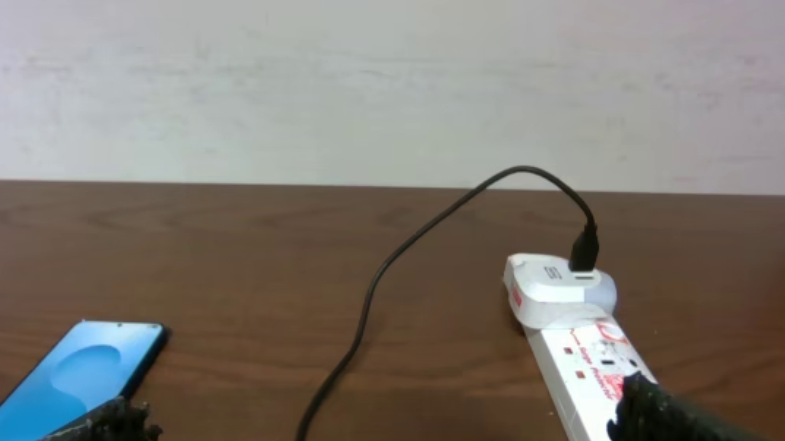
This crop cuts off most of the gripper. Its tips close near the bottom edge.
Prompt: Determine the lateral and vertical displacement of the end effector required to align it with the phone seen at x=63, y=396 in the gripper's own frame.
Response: The in-plane displacement from the gripper axis to the phone seen at x=63, y=396 amounts to 7.8 inches to the left and 5.4 inches down.

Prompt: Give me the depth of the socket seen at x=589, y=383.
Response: Approximately 11.7 inches.

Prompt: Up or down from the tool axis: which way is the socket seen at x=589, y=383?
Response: In the gripper frame, pointing straight at the socket seen at x=589, y=383 requires the gripper to move down.

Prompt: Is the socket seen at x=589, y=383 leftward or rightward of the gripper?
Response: Should be right.

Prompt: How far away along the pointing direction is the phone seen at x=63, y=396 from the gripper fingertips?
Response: Around 6.7 inches to go.

